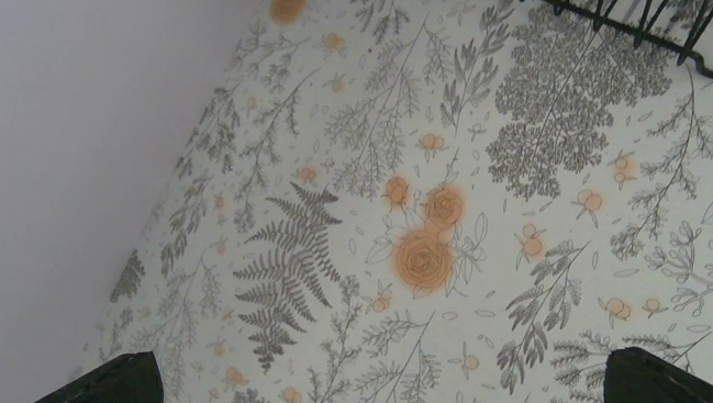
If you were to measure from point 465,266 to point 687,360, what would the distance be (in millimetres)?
141

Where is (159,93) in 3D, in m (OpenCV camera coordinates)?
(-0.172, -0.094, 0.421)

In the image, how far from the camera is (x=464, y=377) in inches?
12.65

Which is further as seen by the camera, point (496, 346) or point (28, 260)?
point (28, 260)

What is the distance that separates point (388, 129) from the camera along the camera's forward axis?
37.4 cm

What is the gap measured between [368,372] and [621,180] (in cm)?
22.0

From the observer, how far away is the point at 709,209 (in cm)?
27.3

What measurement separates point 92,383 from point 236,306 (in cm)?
34.6

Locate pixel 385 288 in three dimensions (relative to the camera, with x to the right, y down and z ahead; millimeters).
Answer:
(22, 65, 356)

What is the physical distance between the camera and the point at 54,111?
360 mm

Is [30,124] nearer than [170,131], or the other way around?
[30,124]

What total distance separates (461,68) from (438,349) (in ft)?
0.68

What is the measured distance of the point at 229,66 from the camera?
18.00 inches

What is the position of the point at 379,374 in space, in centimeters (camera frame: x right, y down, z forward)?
(1.7, 12.8, 34.8)

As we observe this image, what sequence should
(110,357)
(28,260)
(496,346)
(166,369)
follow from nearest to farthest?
1. (496,346)
2. (28,260)
3. (166,369)
4. (110,357)

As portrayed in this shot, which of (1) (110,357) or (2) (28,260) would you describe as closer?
(2) (28,260)

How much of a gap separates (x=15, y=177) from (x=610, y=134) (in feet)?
1.40

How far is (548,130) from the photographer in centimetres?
32.0

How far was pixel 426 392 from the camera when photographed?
1.086ft

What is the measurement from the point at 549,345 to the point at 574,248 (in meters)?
0.06

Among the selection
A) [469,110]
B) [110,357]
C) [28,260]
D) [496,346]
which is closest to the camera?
[496,346]

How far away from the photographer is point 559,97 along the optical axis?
12.60 inches

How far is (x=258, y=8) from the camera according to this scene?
0.45 metres
